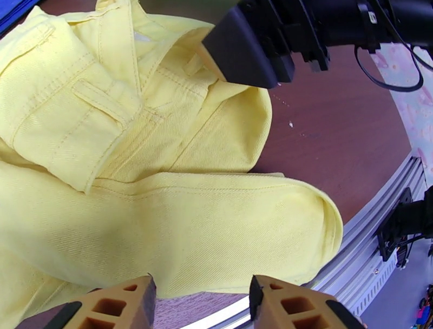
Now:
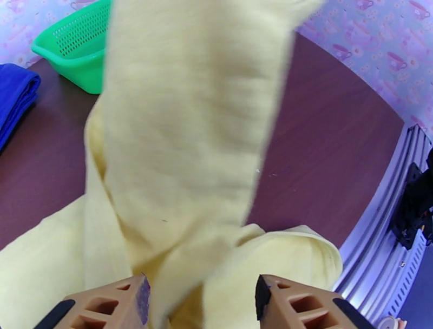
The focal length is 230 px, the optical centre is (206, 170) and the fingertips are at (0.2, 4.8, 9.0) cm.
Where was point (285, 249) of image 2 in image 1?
[304, 209]
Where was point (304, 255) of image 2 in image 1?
[317, 222]
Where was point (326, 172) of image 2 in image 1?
[345, 155]
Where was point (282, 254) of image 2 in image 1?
[299, 214]
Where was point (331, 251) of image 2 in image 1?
[335, 230]
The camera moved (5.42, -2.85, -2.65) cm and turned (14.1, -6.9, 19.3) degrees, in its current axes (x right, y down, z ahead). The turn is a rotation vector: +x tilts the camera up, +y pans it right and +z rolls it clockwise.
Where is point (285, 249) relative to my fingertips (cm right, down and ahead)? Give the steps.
In image 1: (304, 209)
Lens distortion: small
Corrected for the turn = (304, 209) rotated by (-14.1, 6.9, -19.3) degrees = (364, 229)
Disparity in x = 364 - 285 = 79 px
Pixels from centre = 364 - 206 = 158 px
Depth = (focal length * move right - pixels from centre * move ahead) / disparity = (230 * 5.42 - 158 * (-2.65)) / 79 = (1246.6 - (-418.7)) / 79 = 1665.3 / 79 = 21.1 cm
Right of the camera ≈ 8.0 cm
Down from the camera ≈ 7.9 cm
From the fingertips = (right, down, depth) - fingertips = (8.0, 7.9, 21.1) - (0.2, 4.8, 9.0) = (7.8, 3.1, 12.1) cm
Would closing now pinch that exact spot? no
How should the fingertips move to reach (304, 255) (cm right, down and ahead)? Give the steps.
In image 1: (317, 222)
Lens distortion: small
Corrected for the turn = (317, 222) rotated by (-14.1, 6.9, -19.3) degrees = (386, 239)
Disparity in x = 386 - 304 = 82 px
Pixels from centre = 386 - 206 = 180 px
Depth = (focal length * move right - pixels from centre * move ahead) / disparity = (230 * 5.42 - 180 * (-2.65)) / 82 = (1246.6 - (-477)) / 82 = 1723.6 / 82 = 21.0 cm
Right of the camera ≈ 10.3 cm
Down from the camera ≈ 8.9 cm
From the fingertips = (right, down, depth) - fingertips = (10.3, 8.9, 21.0) - (0.2, 4.8, 9.0) = (10.1, 4.1, 12.0) cm
Would closing now pinch that exact spot? no
